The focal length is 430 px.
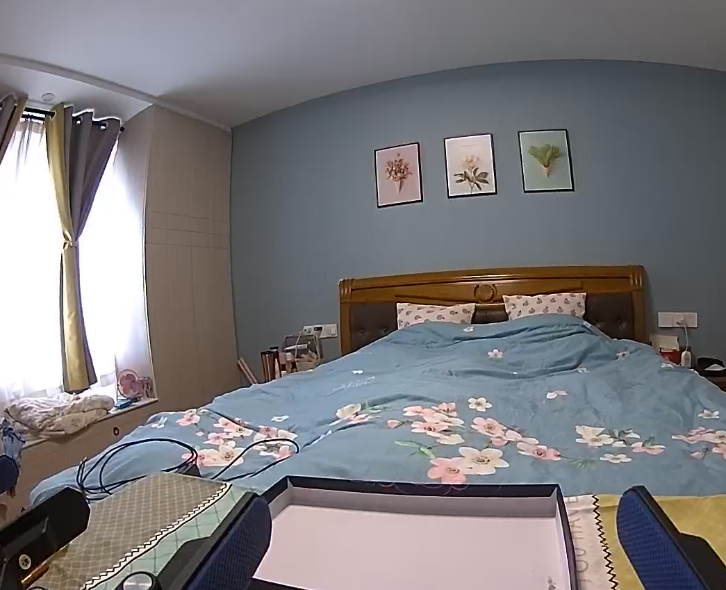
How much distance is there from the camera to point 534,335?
189.6 centimetres

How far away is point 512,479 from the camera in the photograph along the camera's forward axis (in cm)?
57.8

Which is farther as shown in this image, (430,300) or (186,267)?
(186,267)

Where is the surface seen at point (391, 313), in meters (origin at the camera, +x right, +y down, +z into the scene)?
(0.168, 0.107, 2.526)

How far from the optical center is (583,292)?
2.065 meters

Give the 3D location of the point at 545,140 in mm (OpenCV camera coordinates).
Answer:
(1034, -971, 2285)

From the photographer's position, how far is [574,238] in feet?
7.286

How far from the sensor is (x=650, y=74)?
1.999 meters

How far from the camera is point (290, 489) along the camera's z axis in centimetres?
44.4

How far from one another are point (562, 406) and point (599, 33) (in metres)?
2.180

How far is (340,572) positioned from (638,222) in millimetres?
2462

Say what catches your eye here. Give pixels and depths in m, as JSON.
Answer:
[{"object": "empty box", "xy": [418, 555], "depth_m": 0.313}]

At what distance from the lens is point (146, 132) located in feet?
8.097

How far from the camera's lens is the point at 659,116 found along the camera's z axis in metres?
1.990

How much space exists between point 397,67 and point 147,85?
5.264ft

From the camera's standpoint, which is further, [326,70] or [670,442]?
[326,70]

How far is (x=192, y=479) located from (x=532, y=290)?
2066mm

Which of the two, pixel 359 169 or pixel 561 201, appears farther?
pixel 359 169
